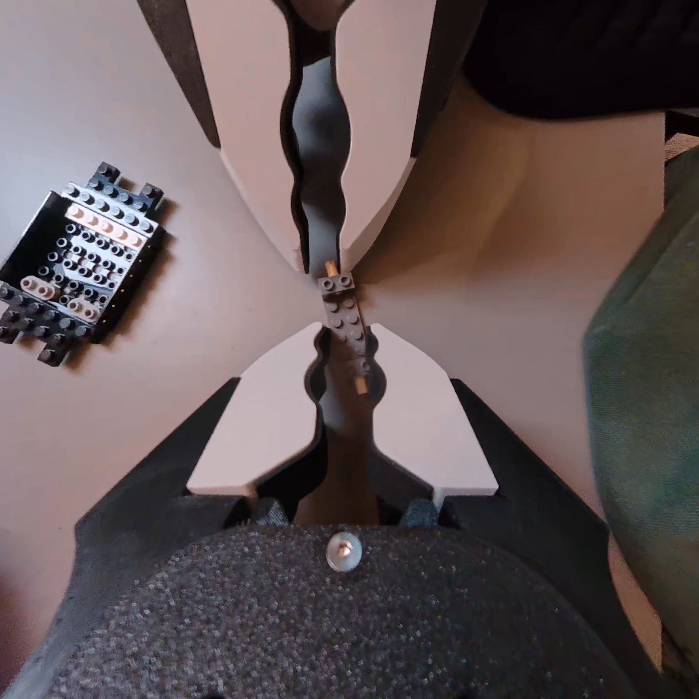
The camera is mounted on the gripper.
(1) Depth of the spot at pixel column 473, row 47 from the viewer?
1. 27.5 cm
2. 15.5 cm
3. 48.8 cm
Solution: 2
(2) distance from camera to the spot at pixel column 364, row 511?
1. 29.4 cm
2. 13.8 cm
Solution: 2
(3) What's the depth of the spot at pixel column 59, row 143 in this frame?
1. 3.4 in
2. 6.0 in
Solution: 2
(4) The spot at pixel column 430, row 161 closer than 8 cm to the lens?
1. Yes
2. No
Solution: 2
